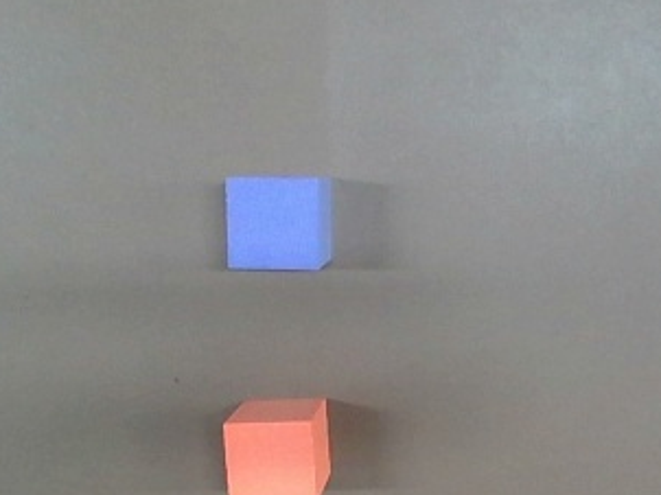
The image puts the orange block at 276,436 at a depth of 58 centimeters.
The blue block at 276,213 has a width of 7 centimeters.
